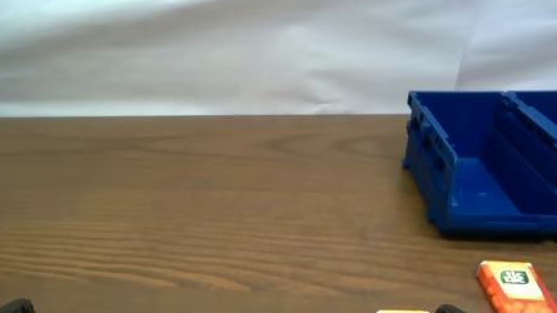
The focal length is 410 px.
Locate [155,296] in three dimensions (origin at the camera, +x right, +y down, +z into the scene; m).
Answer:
(-0.100, 0.114, 0.315)

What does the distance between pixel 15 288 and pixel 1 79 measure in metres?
0.454

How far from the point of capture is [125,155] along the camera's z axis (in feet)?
1.716

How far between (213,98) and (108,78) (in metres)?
0.170

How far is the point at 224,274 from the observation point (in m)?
0.338

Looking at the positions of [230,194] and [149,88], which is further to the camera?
[149,88]

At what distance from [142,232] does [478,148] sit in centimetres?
38.5

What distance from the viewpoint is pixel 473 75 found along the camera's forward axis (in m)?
0.595

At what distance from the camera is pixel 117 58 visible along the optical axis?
1.972ft

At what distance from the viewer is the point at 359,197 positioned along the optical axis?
0.440m

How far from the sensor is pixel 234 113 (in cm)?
63.6

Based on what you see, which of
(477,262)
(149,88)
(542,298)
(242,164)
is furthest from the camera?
(149,88)

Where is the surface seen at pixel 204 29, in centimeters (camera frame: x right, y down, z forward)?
(-10.6, -18.0, 57.6)

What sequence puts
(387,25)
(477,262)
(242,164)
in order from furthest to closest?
1. (387,25)
2. (242,164)
3. (477,262)

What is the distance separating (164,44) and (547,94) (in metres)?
0.474

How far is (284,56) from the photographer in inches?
23.18

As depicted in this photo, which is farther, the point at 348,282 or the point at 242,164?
the point at 242,164

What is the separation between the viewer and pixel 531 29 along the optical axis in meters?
0.564

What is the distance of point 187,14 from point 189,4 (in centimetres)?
1.4

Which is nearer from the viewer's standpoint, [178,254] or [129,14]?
[178,254]

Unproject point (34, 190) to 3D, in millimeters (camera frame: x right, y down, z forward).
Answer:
(-290, 40, 448)

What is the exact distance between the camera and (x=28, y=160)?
514 mm

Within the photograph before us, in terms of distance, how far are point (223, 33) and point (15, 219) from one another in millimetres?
362
